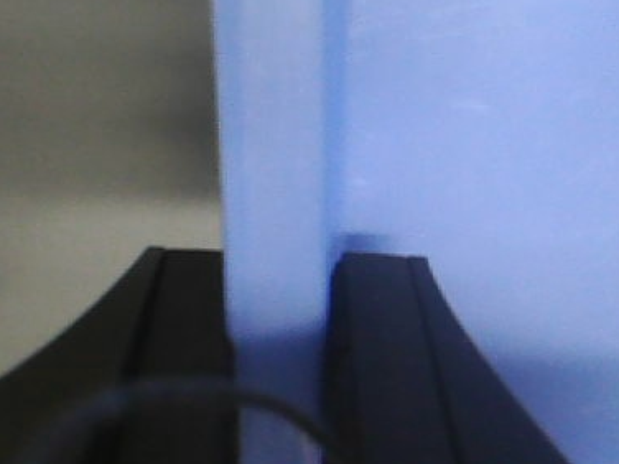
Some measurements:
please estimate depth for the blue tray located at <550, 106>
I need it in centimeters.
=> Approx. 15.4 cm
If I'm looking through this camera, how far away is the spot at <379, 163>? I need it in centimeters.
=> Approx. 16.1 cm
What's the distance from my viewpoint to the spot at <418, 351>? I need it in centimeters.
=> Approx. 9.6 cm
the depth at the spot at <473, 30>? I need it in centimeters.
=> Approx. 14.9 cm
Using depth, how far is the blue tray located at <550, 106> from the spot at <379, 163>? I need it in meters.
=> Approx. 0.034 m
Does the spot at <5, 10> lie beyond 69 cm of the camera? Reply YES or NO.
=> YES
